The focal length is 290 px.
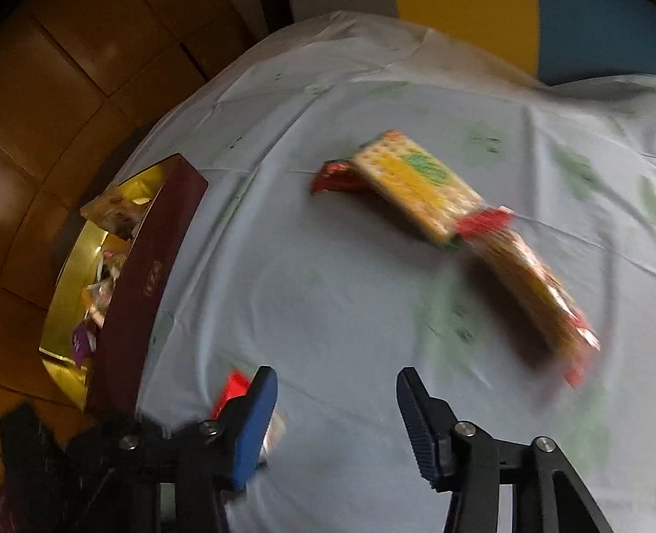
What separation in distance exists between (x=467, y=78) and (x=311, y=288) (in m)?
0.588

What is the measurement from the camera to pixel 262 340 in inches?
7.24

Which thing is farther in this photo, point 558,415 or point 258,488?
point 258,488

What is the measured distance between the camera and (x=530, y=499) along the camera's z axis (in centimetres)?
4.0

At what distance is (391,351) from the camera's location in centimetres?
15.7

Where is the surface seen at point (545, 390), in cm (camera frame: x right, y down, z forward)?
(12.4, 6.7, 11.6)

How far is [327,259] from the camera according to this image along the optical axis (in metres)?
0.198

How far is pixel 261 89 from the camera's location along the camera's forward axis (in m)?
0.404

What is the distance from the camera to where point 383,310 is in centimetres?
17.0

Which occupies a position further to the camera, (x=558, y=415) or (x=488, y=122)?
(x=488, y=122)

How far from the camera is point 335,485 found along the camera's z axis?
0.127 metres

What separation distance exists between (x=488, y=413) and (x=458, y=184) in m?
0.143

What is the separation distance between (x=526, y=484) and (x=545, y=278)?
0.115 meters

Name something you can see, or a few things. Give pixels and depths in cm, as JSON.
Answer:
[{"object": "cracker pack", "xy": [417, 182], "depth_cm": 17.3}, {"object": "red-wrapped bar", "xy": [338, 178], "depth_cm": 21.8}, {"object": "long biscuit sleeve", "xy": [537, 293], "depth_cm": 12.3}]

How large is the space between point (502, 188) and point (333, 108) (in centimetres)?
20.0

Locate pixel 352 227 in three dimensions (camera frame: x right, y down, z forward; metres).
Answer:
(0.017, -0.028, 0.204)

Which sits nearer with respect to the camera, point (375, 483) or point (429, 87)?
point (375, 483)

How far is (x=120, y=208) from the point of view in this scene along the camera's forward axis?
26.5 centimetres
